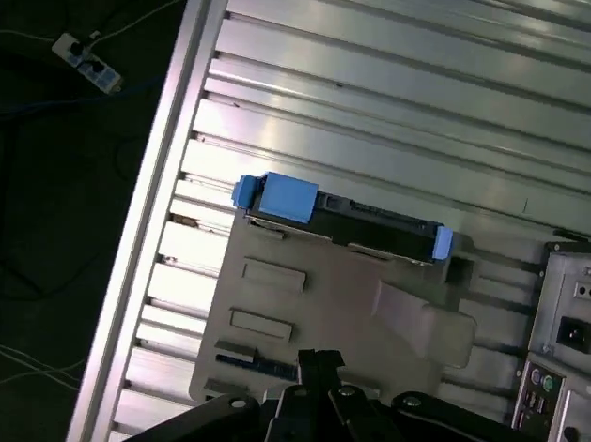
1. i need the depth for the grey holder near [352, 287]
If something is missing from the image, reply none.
Somewhere near 0.335 meters.
